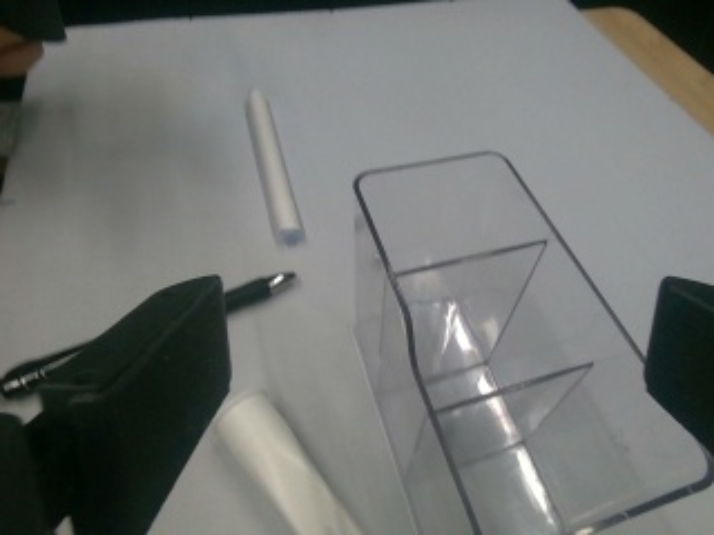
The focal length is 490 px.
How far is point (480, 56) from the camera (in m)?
0.430
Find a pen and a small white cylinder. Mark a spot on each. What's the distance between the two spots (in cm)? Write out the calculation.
Pen: at (16, 384), depth ≈ 21.5 cm
Small white cylinder: at (253, 431), depth ≈ 19.5 cm
Offset in the image plane ≈ 11.3 cm
Depth offset = 21.5 - 19.5 = 2.0 cm
Distance = sqrt(offset in the image plane^2 + depth offset^2) = sqrt(11.3^2 + 2.0^2) = 11.5 cm
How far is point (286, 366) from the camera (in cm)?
23.9
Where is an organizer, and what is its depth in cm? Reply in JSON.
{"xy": [538, 449], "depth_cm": 22.1}
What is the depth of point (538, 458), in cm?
21.9
